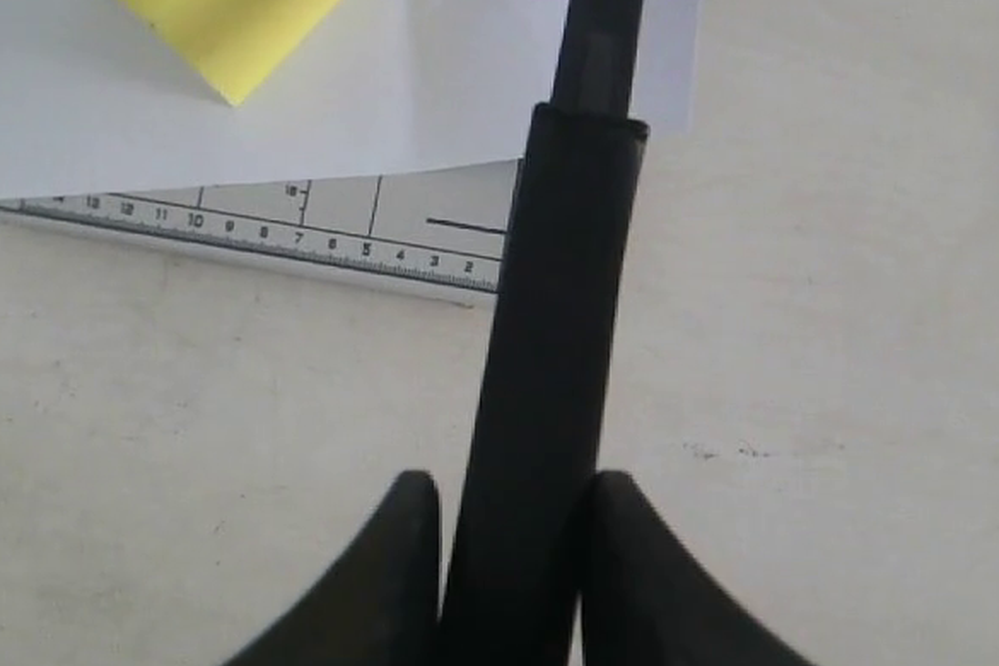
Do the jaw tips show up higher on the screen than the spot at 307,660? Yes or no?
yes

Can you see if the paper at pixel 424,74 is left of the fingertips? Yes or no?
yes

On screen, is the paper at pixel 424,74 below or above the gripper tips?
above

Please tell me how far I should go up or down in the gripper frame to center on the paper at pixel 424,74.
2.0 in up

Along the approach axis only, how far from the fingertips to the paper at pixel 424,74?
6.1 in

